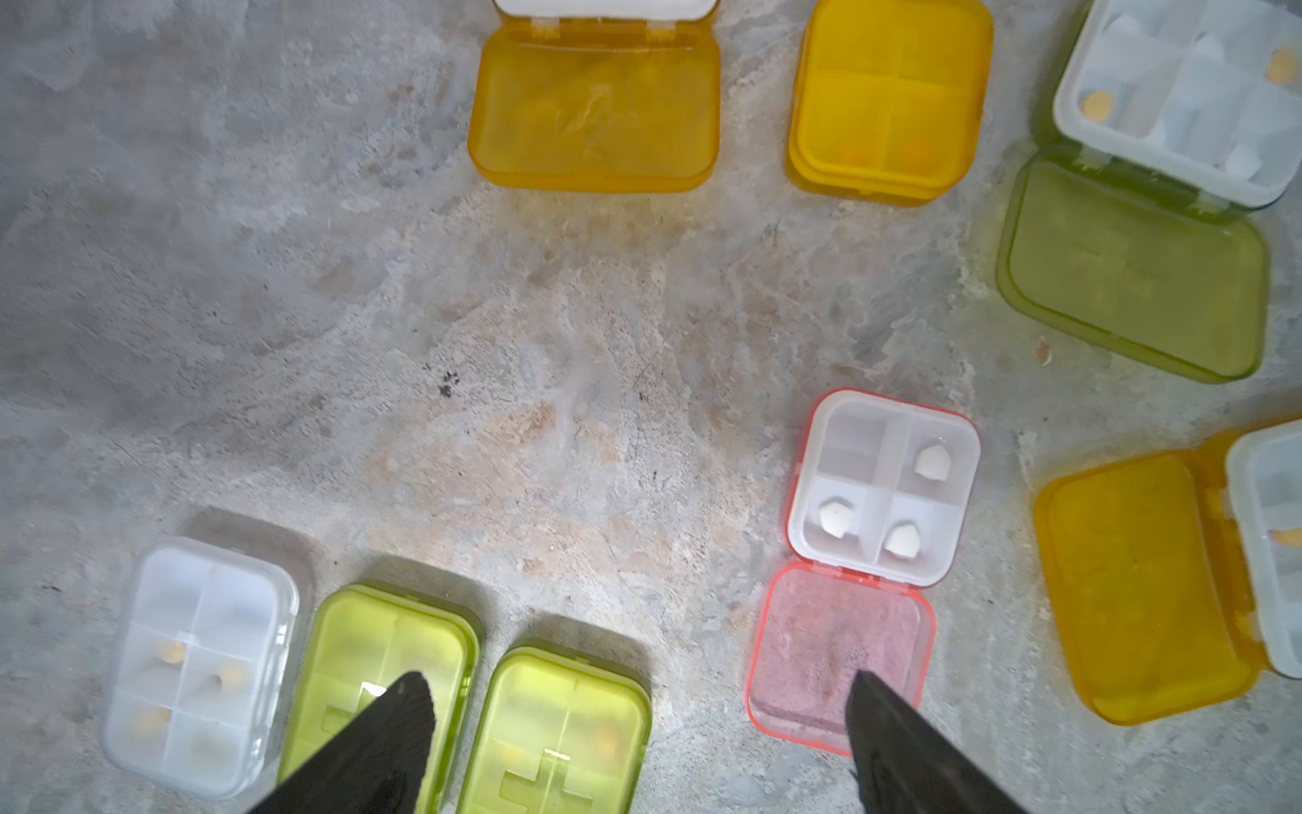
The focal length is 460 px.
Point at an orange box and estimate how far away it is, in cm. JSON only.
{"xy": [595, 106], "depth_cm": 19.9}
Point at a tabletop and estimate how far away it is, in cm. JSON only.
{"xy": [493, 354], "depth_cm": 21.0}
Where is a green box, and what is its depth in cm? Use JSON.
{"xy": [1134, 269], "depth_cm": 19.2}
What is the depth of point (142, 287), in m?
0.216
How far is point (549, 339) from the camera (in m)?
0.209
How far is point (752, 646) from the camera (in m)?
0.207
